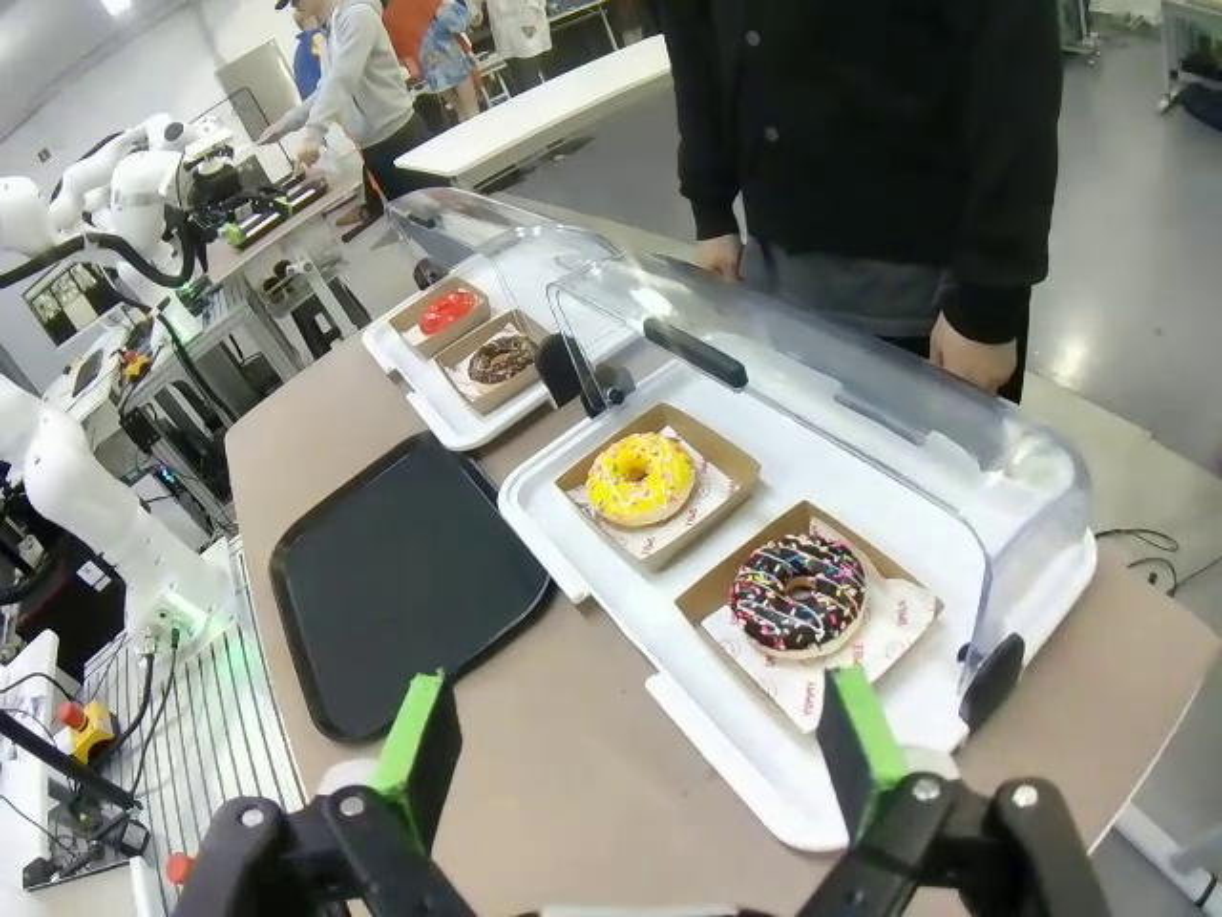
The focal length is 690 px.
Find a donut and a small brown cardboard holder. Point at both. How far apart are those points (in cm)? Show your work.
Donut: at (642, 478), depth ≈ 59.6 cm
Small brown cardboard holder: at (732, 463), depth ≈ 57.0 cm
Difference across the image ≈ 7.5 cm
Depth difference = 59.6 − 57.0 = 2.6 cm
Total distance = √(difference across the image² + depth difference²) = √(7.5² + 2.6²) = 7.9 cm
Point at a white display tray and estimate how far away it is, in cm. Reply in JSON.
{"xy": [760, 755], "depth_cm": 41.1}
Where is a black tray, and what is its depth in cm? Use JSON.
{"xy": [405, 577], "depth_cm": 65.0}
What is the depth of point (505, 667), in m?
0.537
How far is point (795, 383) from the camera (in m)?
0.381
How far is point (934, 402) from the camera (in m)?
0.336
